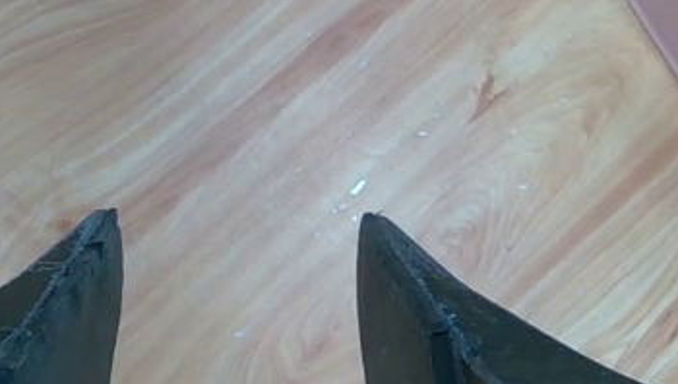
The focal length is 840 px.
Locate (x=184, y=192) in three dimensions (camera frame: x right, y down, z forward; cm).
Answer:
(-6.5, 0.0, 34.6)

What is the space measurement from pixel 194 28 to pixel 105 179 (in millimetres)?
74

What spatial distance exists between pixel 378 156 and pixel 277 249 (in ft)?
0.199

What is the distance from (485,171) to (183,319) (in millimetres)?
150

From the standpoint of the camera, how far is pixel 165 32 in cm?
34.4

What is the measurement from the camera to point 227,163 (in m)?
0.352

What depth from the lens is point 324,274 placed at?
36.4cm

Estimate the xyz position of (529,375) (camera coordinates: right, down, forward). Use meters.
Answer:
(0.018, 0.018, 0.086)

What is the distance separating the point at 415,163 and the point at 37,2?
0.579ft

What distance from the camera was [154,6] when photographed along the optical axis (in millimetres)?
343

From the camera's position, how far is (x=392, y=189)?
37.5cm

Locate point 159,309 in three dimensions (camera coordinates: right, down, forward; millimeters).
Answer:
(-74, 48, 341)

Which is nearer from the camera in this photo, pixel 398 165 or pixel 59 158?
pixel 59 158

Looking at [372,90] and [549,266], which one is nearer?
[372,90]

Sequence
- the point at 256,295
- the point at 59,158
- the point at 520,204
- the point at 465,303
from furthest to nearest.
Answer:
the point at 520,204
the point at 256,295
the point at 59,158
the point at 465,303

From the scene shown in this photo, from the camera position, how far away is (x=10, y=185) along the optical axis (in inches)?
12.74

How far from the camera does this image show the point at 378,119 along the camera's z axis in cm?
37.3

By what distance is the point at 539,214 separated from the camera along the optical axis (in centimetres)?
39.7

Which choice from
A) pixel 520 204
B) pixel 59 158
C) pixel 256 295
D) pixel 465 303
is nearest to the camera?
pixel 465 303

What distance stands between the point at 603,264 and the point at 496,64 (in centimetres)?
10.5

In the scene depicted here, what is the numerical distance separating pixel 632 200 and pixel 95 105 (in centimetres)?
25.2

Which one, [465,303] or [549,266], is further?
[549,266]

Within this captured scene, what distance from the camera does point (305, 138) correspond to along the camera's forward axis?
36.3 centimetres
